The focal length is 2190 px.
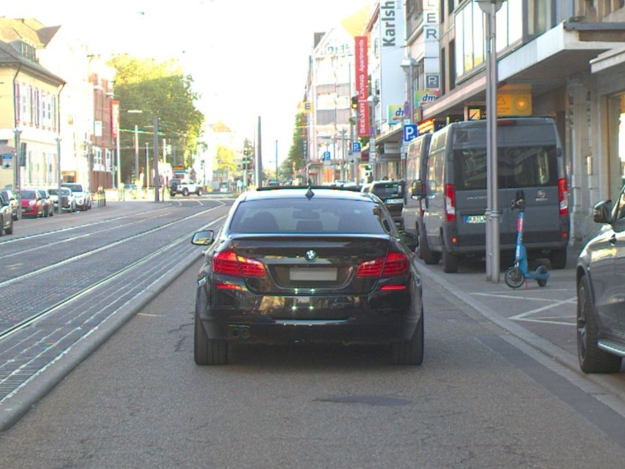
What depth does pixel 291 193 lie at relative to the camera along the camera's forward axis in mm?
18655

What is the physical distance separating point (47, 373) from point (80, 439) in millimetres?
3657

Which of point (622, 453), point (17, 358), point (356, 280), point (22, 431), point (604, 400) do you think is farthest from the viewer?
point (17, 358)

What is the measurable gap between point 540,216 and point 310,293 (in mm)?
14097

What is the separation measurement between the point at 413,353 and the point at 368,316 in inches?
19.5

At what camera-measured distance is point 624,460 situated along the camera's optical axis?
1229 centimetres

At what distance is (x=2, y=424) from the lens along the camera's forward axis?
13461 mm

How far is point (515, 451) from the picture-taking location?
12.8m

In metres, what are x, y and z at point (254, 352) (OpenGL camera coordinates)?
(-0.46, -0.94, -17.53)

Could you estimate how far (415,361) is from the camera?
17.5m

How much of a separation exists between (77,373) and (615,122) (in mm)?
29039

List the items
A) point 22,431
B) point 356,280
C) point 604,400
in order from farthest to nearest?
point 356,280 → point 604,400 → point 22,431

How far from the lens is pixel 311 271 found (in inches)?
657

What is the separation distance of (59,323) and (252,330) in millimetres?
6639

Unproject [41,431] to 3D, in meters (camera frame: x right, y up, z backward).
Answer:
(-1.71, -1.24, -13.88)

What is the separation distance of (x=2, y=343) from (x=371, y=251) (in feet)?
15.3

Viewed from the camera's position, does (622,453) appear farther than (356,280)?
No

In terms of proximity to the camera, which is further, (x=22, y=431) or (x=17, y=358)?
(x=17, y=358)

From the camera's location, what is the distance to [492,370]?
18532 mm

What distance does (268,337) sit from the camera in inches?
663

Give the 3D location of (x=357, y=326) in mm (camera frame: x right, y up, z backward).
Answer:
(341, -700, -16819)

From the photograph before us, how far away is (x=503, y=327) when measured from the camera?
24451 mm
